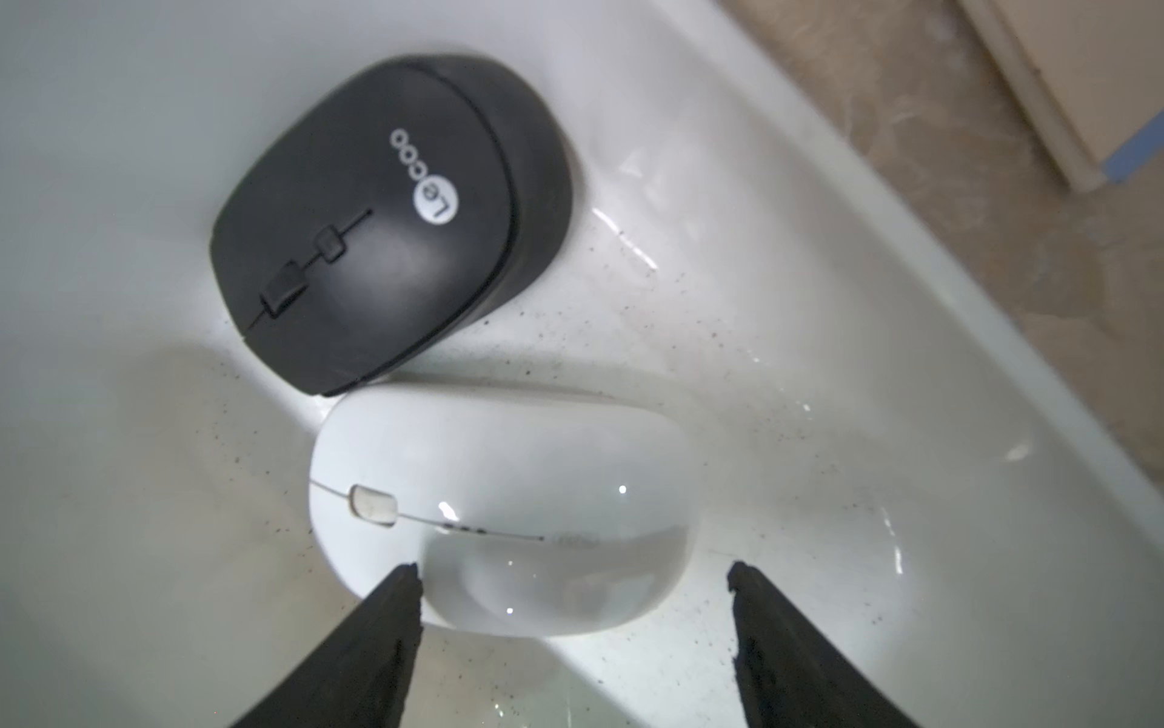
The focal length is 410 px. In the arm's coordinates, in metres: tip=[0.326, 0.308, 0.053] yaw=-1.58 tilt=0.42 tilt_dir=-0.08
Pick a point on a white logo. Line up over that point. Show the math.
White logo: at (436, 201)
Spot straight below the gripper: (577, 579)
Error right in the image ≈ -0.033 m
Error up in the image ≈ 0.085 m
Image right, in the arm's axes = (cos(yaw), sin(yaw)) = (cos(-1.58), sin(-1.58)) = (-0.009, -1.000)
Image up, in the arm's axes = (-sin(yaw), cos(yaw)) = (1.000, -0.009)
Move = error right × image right + error up × image up = -0.033 × (-0.009, -1.000) + 0.085 × (1.000, -0.009) = (0.085, 0.032) m
New position = tip + move = (0.326, 0.308) + (0.085, 0.032) = (0.411, 0.340) m
Distance to move = √(0.085² + 0.032²) = 0.091 m
Lined up before moving (within 0.02 m)? 0.091 ≥ 0.02, so no
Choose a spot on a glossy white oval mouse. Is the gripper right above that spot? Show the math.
Glossy white oval mouse: at (504, 480)
Spot straight below the gripper: (577, 579)
Error right in the image ≈ -0.018 m
Error up in the image ≈ 0.023 m
Image right, in the arm's axes = (cos(yaw), sin(yaw)) = (cos(-1.58), sin(-1.58)) = (-0.009, -1.000)
Image up, in the arm's axes = (-sin(yaw), cos(yaw)) = (1.000, -0.009)
Move = error right × image right + error up × image up = -0.018 × (-0.009, -1.000) + 0.023 × (1.000, -0.009) = (0.023, 0.018) m
New position = tip + move = (0.326, 0.308) + (0.023, 0.018) = (0.349, 0.326) m
Distance to move = √(0.023² + 0.018²) = 0.029 m
Lined up (within 0.02 m)? 0.029 ≥ 0.02, so no
